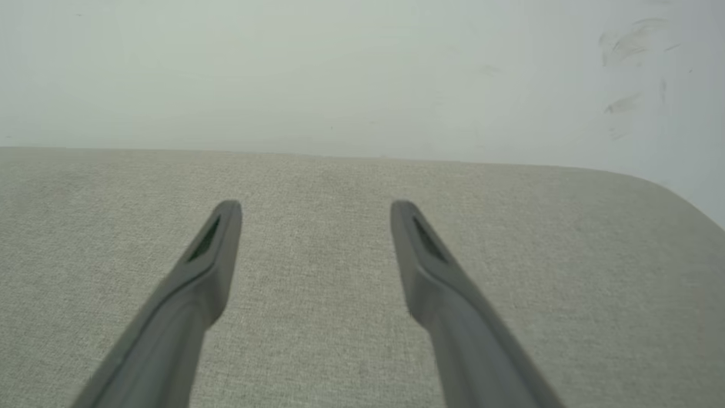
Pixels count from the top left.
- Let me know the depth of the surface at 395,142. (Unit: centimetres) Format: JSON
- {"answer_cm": 65.1}
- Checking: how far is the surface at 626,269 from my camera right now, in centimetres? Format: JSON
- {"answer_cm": 32.3}
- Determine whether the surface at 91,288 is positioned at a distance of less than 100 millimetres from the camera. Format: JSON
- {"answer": false}
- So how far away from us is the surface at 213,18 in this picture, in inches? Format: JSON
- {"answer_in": 21.4}
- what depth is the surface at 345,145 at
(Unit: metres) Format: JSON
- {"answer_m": 0.657}
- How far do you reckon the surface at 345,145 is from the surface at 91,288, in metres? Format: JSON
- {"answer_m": 0.465}
